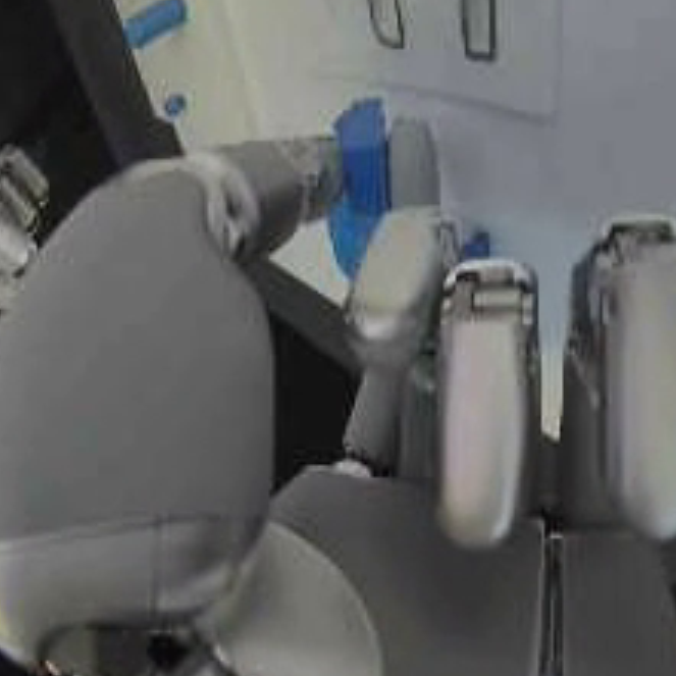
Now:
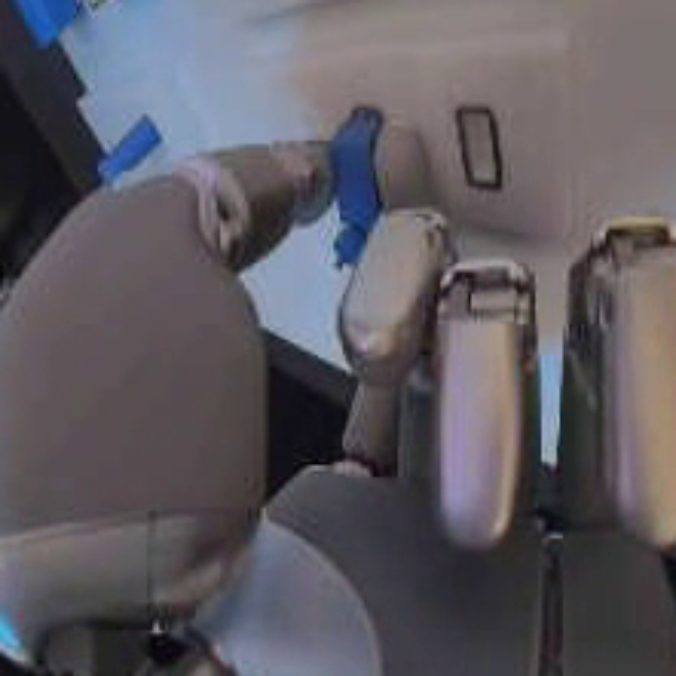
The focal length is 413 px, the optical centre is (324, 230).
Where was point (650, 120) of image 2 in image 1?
[629, 5]
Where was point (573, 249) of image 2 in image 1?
[556, 139]
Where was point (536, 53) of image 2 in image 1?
out of view
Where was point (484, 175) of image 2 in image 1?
[480, 46]
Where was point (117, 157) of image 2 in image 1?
[143, 17]
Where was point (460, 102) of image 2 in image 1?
out of view
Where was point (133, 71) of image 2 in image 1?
out of view
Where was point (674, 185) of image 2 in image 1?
[651, 74]
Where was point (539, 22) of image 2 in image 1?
out of view
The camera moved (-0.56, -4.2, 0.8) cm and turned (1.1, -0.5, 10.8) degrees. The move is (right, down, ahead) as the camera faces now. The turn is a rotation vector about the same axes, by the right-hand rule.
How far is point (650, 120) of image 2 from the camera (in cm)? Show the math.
In image 1: (629, 5)
Lens distortion: too large to triangulate
Depth ≈ 8.3 cm
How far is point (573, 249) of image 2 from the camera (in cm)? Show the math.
In image 1: (556, 139)
Lens distortion: too large to triangulate
Depth ≈ 11.9 cm
